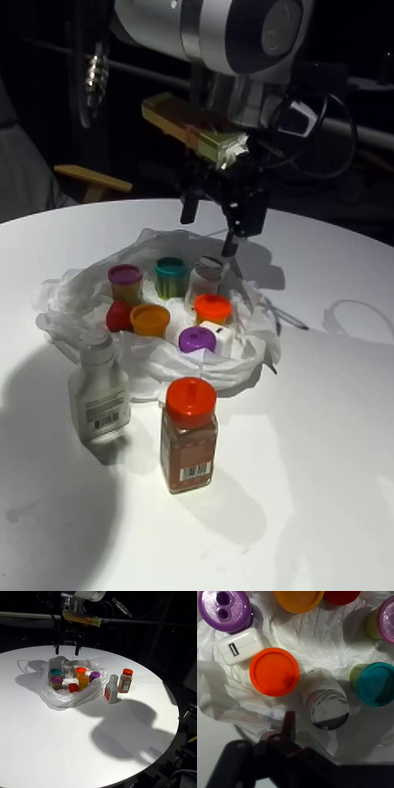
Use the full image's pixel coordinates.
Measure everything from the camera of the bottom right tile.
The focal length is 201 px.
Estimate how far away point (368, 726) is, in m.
0.280
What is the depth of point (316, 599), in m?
0.196
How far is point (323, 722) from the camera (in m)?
0.193
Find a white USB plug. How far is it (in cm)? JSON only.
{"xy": [241, 647], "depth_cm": 20.4}
